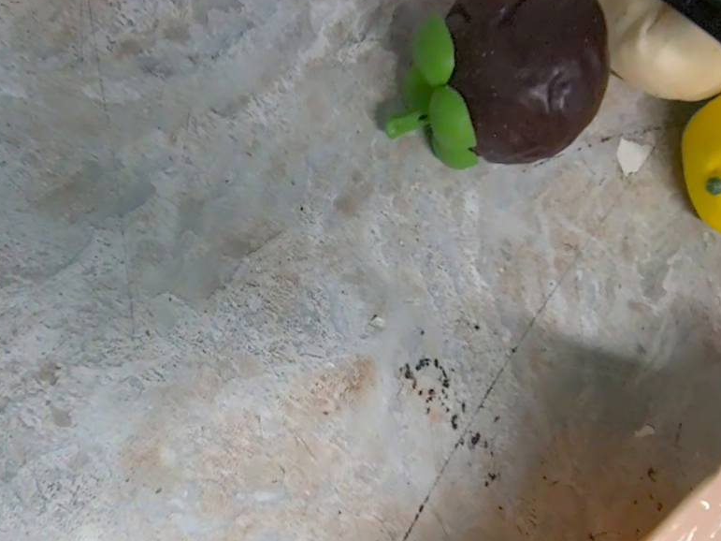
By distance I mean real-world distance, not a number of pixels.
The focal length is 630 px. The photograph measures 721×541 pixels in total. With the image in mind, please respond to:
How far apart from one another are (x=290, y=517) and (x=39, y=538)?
0.079 metres

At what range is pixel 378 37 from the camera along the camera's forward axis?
24.6cm

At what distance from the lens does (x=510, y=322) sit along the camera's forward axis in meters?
0.257

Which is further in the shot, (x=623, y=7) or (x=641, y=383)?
(x=641, y=383)

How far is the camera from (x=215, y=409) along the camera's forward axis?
7.94 inches

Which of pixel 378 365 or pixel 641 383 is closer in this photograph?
pixel 378 365

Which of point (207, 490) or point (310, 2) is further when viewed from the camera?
point (310, 2)

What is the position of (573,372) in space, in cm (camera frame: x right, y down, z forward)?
(8.5, 4.1, 26.8)

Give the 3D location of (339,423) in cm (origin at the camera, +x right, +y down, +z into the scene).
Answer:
(-0.9, 5.1, 22.0)

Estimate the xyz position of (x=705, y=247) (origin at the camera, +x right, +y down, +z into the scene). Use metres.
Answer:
(0.156, -0.008, 0.309)

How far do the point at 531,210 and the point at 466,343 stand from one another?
2.38 inches

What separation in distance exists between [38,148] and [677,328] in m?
0.269

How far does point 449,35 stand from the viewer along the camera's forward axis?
214mm

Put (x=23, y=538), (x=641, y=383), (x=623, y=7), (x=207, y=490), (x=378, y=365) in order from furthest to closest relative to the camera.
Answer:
(x=641, y=383)
(x=623, y=7)
(x=378, y=365)
(x=207, y=490)
(x=23, y=538)

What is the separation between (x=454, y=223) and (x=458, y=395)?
2.44 inches

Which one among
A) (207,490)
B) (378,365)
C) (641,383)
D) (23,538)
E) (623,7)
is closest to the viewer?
(23,538)

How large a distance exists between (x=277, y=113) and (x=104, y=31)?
6.2 centimetres

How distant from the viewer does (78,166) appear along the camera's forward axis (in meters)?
0.192

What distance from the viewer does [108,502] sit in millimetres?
184

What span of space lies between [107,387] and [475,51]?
0.153 meters

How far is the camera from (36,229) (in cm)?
18.4

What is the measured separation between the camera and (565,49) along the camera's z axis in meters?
0.207

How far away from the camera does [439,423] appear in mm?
237
